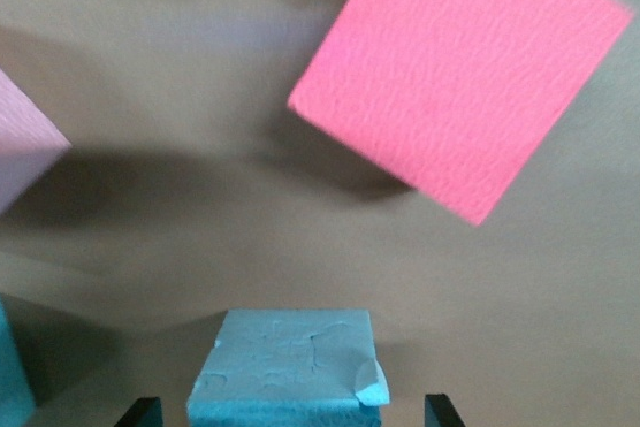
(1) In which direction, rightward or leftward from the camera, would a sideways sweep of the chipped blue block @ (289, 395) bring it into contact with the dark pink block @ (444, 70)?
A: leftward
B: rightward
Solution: B
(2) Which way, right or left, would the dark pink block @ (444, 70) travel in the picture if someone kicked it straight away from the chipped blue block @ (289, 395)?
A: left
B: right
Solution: B
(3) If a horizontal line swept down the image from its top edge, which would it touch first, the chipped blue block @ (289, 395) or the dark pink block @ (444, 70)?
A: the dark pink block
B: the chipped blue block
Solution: A
